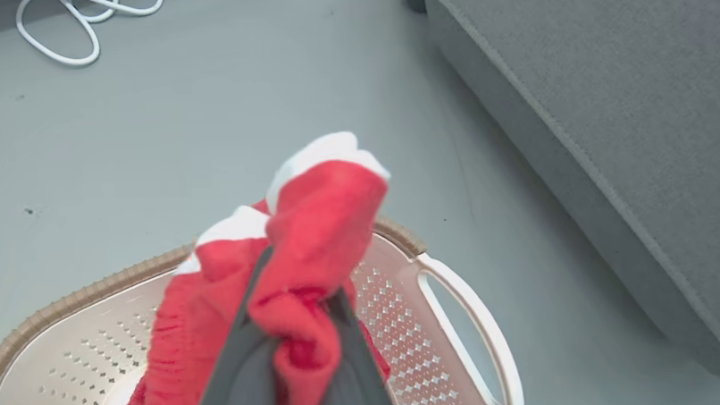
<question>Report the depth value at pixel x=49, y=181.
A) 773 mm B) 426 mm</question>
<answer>B)</answer>
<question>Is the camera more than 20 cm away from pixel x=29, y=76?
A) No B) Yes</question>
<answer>B)</answer>
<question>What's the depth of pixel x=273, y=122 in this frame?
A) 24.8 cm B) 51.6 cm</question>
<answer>B)</answer>
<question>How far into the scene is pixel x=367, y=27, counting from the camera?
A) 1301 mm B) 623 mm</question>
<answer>B)</answer>
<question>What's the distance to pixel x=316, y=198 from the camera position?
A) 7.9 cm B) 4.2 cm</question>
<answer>A)</answer>
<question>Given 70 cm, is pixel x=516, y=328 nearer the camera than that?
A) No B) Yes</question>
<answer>B)</answer>
